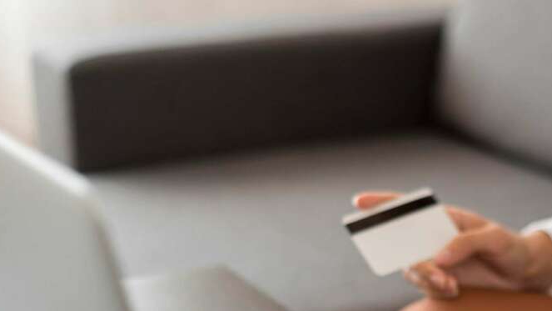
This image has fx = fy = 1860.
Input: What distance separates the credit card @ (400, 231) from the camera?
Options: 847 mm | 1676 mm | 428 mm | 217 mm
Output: 1676 mm
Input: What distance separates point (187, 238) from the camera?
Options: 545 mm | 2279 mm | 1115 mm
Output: 2279 mm
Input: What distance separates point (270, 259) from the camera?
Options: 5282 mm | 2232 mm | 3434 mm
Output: 2232 mm
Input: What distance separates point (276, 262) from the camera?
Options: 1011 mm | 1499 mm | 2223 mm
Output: 2223 mm
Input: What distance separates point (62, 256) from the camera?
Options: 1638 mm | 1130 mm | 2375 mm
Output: 1130 mm
